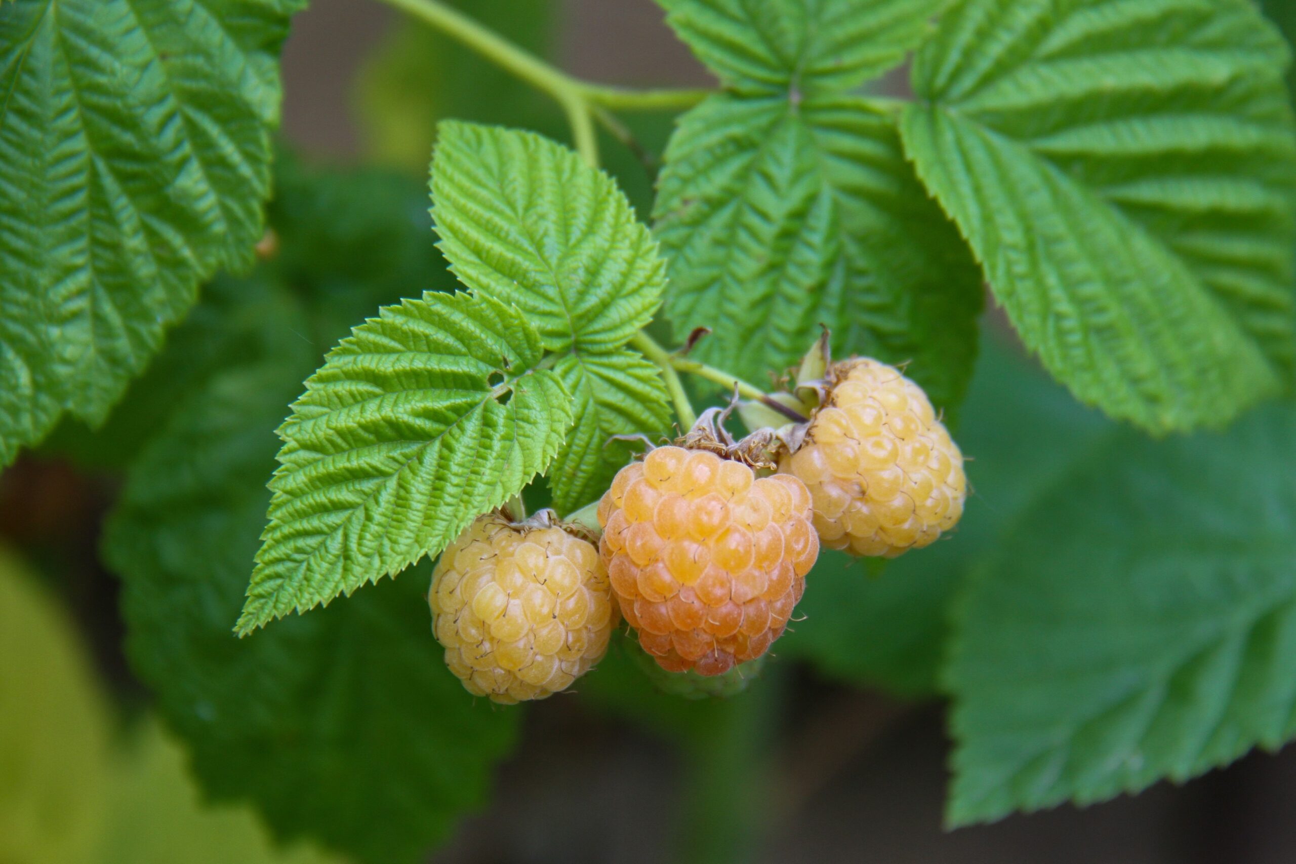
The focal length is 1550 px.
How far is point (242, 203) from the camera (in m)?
0.166
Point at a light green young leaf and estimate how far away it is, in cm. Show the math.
Position in the image: (403, 446)
Edge pixels: (237, 628), (528, 322)
Apparent size = sqrt((528 - 237)^2 + (628 - 322)^2) = 422 px
True size: about 3.9 cm
Distance from the camera = focal length * true size / apparent size = 1550 * 3.9 / 422 = 14.3 cm
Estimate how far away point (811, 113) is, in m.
0.181
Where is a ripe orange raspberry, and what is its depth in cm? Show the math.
Position in the image: (705, 555)
Edge pixels: (656, 449), (749, 659)
Apparent size = sqrt((749 - 656)^2 + (659 - 449)^2) = 230 px
True size: about 2.1 cm
Distance from the camera = focal length * true size / apparent size = 1550 * 2.1 / 230 = 14.2 cm
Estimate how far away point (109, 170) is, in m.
0.164
